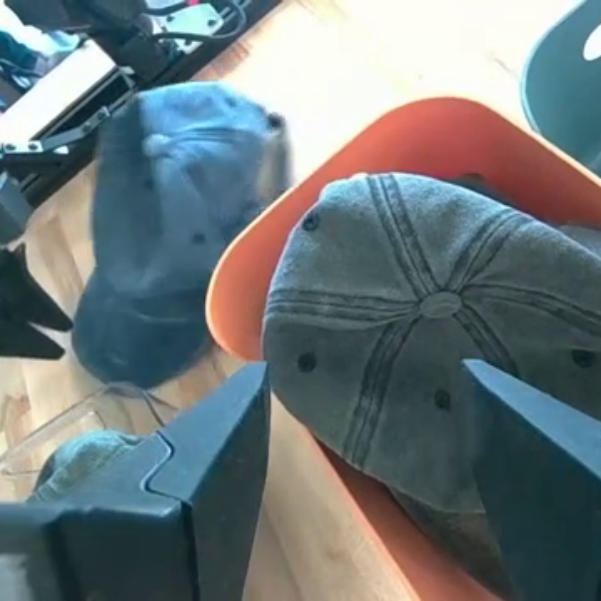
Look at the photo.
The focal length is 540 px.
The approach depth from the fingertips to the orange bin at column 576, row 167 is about 14.4 cm.
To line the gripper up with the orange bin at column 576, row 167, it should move 9.9 cm right and 2.8 cm up.
